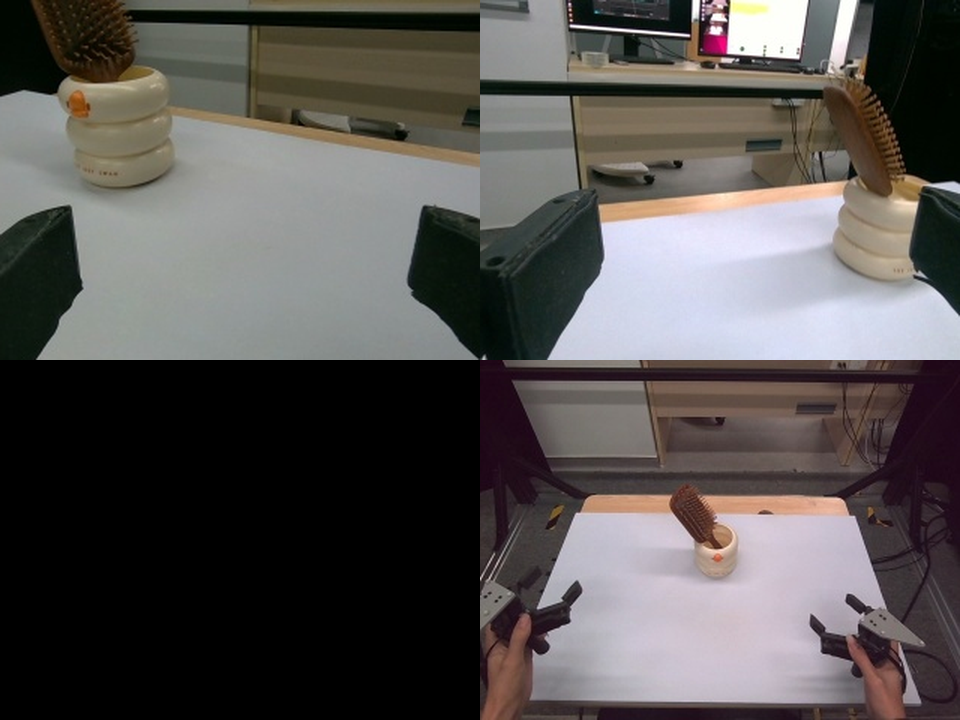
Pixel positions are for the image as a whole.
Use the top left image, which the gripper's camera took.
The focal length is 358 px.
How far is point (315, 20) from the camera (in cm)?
104.1
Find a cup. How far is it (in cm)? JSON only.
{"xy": [118, 125], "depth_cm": 31.4}
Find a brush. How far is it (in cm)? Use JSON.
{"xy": [85, 33], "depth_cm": 31.8}
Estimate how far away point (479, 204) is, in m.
0.304
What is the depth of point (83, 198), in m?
0.331
